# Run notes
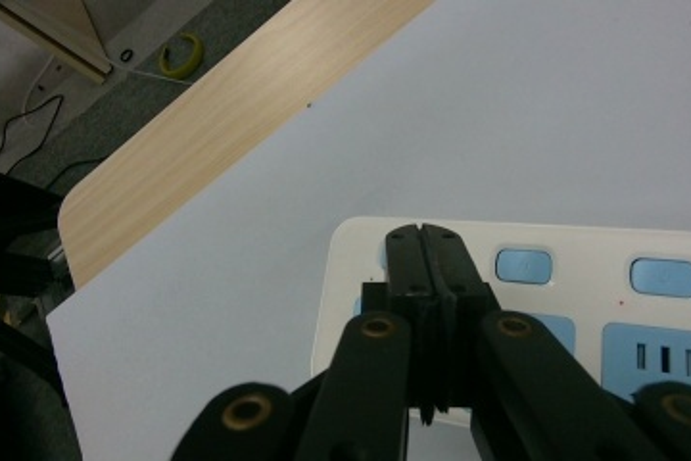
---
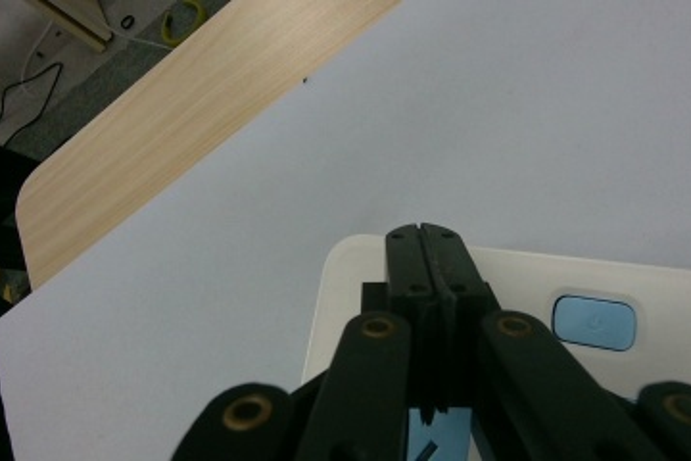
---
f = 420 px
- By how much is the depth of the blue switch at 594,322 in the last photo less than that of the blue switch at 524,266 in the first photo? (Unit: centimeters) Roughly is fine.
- 4 centimetres
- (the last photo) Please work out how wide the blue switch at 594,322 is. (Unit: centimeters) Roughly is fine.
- 1 centimetre
